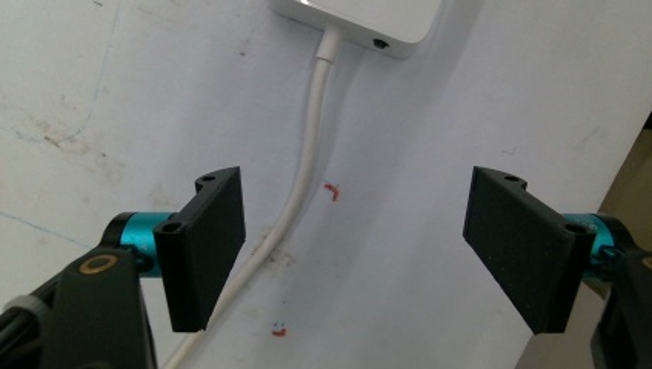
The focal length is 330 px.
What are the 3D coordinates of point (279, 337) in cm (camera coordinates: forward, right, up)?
(21.1, -3.0, -9.7)

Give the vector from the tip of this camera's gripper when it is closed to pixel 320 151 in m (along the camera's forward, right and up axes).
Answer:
(0.080, -0.013, 0.027)

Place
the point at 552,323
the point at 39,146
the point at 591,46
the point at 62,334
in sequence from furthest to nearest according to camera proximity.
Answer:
the point at 39,146 → the point at 591,46 → the point at 552,323 → the point at 62,334

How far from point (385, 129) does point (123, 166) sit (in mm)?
158

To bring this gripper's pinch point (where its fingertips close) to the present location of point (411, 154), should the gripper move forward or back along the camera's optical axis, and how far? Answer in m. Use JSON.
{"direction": "forward", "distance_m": 0.077}

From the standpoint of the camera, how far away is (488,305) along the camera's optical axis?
20.0cm

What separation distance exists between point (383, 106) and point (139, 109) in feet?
0.470

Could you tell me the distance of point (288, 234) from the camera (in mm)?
201

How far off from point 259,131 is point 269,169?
0.023 m

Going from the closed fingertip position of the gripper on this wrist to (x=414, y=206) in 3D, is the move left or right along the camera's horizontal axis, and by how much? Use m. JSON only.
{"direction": "right", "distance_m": 0.042}

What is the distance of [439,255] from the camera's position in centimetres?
19.8

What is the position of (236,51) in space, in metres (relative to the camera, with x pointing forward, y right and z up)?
(0.188, -0.051, 0.075)

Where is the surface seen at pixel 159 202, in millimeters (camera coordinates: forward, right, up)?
(203, -102, -11)

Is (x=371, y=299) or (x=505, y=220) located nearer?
(x=505, y=220)

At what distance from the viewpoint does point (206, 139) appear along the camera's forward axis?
0.196 meters

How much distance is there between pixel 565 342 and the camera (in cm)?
20.0

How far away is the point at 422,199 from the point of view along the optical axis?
0.194 metres

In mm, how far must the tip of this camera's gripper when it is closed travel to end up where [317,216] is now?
87

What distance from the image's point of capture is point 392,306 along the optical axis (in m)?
0.204

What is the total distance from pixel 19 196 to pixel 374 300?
23.1 centimetres

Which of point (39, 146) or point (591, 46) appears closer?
point (591, 46)

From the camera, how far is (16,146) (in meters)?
0.204

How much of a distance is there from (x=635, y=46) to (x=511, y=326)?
0.557 ft

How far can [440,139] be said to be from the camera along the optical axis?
0.619 feet

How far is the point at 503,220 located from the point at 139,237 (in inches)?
3.75

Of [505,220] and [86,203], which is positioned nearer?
[505,220]

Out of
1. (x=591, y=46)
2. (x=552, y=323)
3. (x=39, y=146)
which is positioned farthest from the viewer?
(x=39, y=146)
